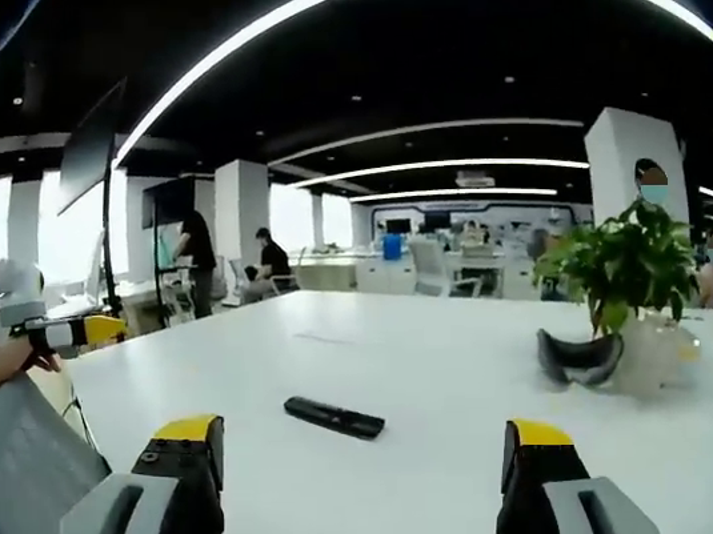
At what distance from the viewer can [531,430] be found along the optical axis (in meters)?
0.083

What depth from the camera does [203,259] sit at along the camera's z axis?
2395mm

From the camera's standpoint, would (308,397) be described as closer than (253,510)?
No

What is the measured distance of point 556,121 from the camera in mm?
2356

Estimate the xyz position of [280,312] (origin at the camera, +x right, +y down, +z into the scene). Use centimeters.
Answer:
(-27.5, 16.2, 98.2)

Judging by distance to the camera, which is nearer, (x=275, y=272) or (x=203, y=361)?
(x=203, y=361)

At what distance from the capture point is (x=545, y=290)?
226.7 centimetres

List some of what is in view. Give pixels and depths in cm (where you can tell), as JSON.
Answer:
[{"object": "potted green plant", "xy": [625, 277]}, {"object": "clear vase", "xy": [659, 350]}, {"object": "table", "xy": [439, 370], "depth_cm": 47.9}]

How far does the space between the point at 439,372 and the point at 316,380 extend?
22.5 cm

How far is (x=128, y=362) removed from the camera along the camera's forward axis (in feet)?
1.606

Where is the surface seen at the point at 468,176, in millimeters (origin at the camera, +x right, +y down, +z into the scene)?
(1938, -1606, 4456)

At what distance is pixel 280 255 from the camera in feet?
9.719

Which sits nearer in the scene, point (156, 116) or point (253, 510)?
point (253, 510)

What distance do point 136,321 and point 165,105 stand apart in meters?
1.937

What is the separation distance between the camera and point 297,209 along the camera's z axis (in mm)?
4847

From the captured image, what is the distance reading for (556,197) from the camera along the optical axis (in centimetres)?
398.5

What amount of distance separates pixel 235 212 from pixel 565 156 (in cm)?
508.6

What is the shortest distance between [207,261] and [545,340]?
2.715 metres
